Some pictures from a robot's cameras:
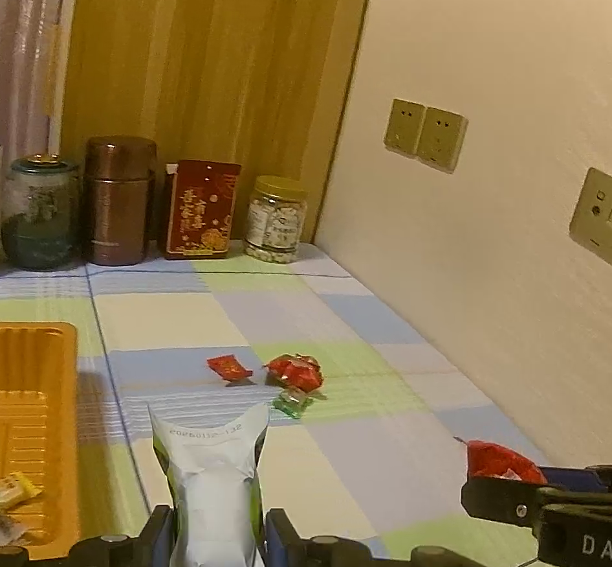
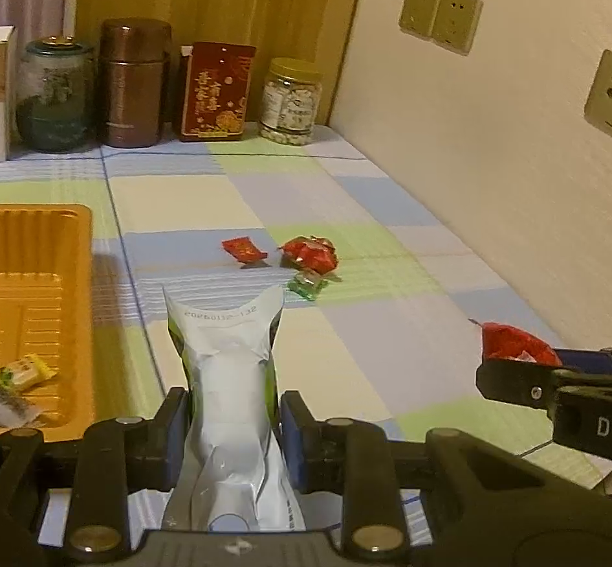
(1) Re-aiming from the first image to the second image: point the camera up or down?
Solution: down
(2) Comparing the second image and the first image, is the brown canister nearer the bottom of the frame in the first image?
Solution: yes
